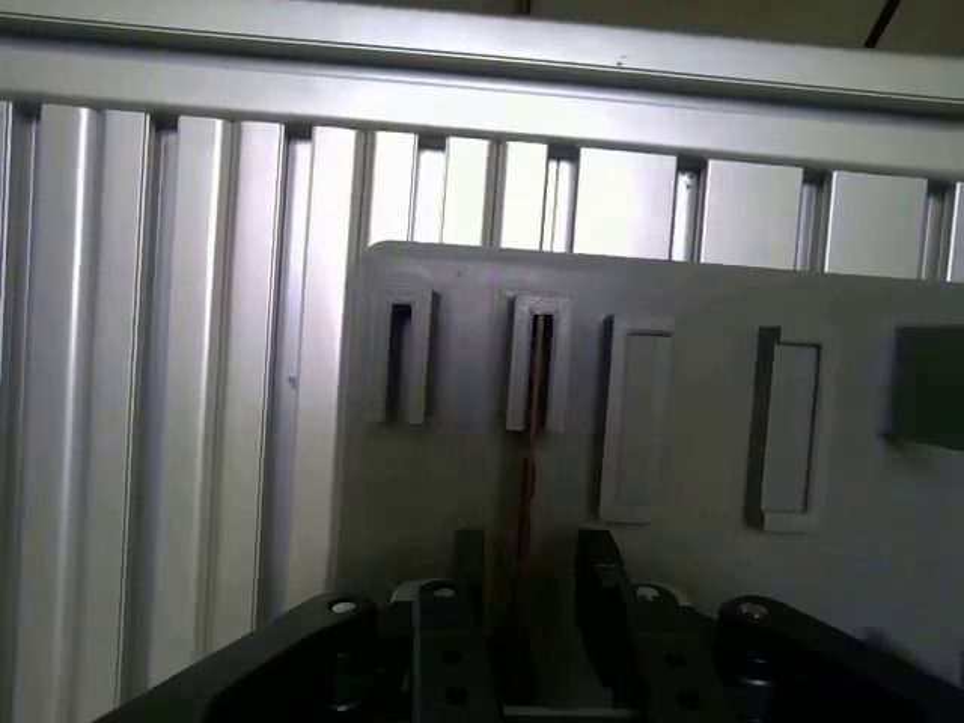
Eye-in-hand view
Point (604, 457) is 0.016 m above the table.
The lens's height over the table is 0.180 m.
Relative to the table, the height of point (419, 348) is 0.017 m.
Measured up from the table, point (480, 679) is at 0.098 m.
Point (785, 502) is 0.015 m above the table.
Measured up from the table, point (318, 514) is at 0.000 m.
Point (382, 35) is 0.000 m above the table.
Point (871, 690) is 0.099 m above the table.
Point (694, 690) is 0.103 m above the table.
